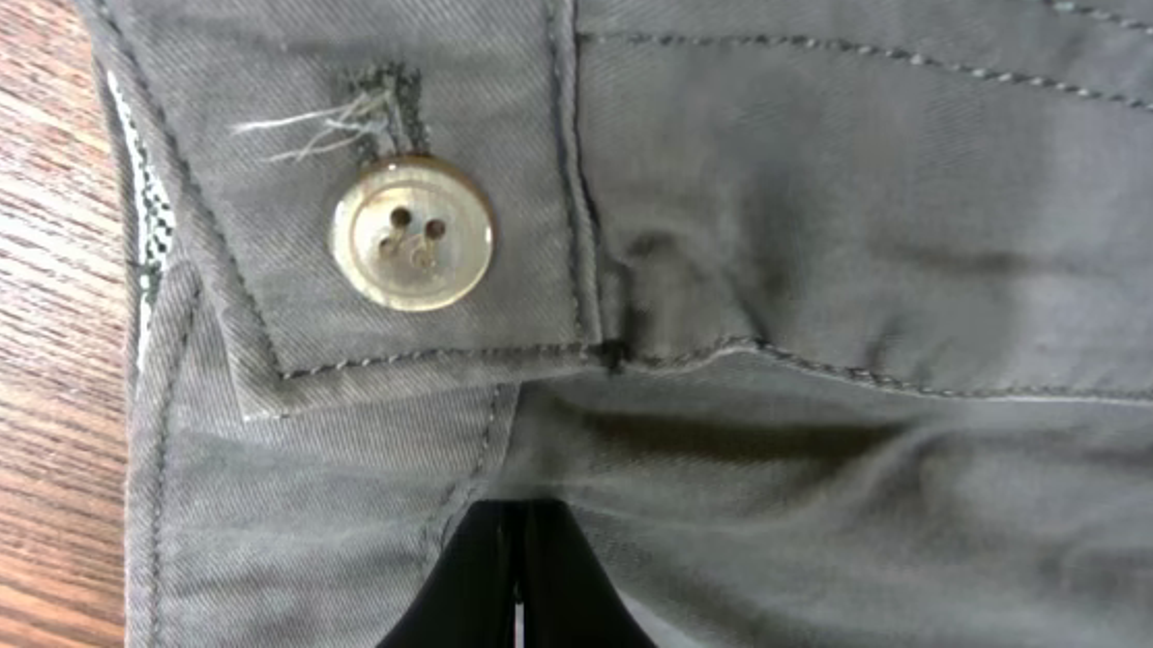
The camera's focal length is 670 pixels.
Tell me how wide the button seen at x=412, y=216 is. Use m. around 0.018 m
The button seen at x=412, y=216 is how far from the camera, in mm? around 75 mm
